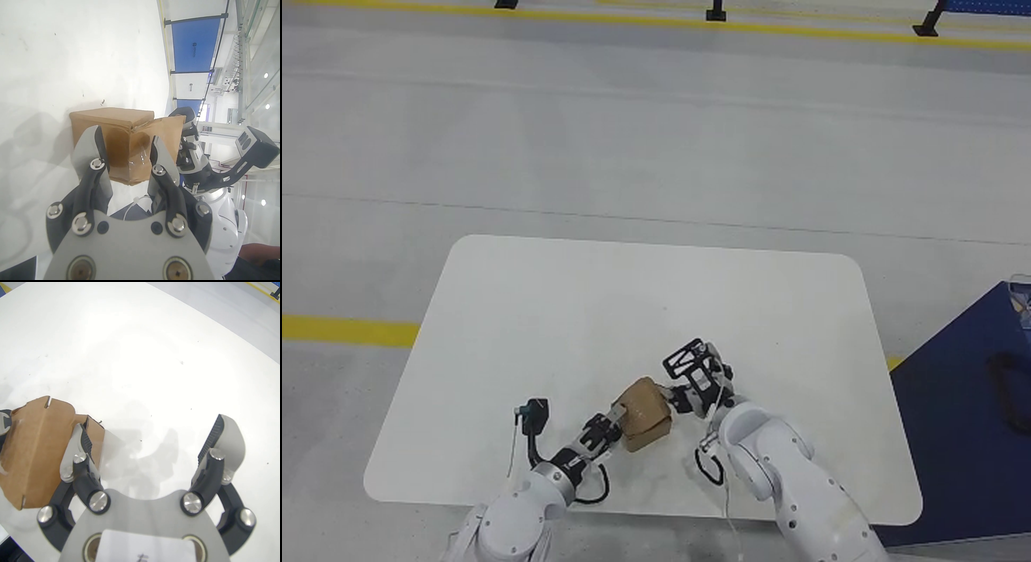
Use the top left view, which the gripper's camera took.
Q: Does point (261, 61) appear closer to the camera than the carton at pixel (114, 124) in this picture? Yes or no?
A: No.
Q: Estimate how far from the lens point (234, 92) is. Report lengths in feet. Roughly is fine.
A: 23 ft.
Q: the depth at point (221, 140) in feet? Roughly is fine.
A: 23 ft.
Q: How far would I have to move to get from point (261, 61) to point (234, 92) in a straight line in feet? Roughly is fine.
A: 6 ft.
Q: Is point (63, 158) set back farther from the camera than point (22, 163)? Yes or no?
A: Yes.
